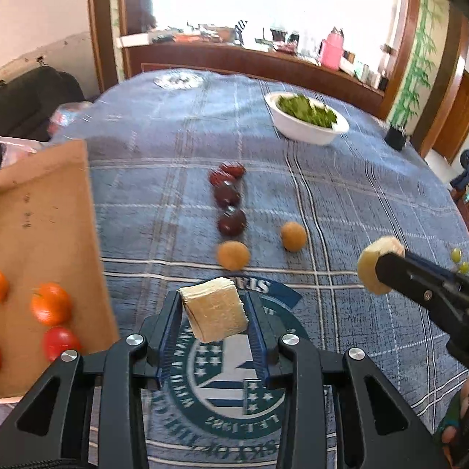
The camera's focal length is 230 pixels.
<question>Which way along the image's horizontal axis does the tan round fruit at (234, 255) need to go to meet the shallow brown cardboard tray at (27, 224)? Reply with left or right. Format: JSON</question>
<answer>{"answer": "left"}</answer>
<question>Compared with 4 cm, is the tan round fruit at (234, 255) narrower? Format: JSON</question>
<answer>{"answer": true}</answer>
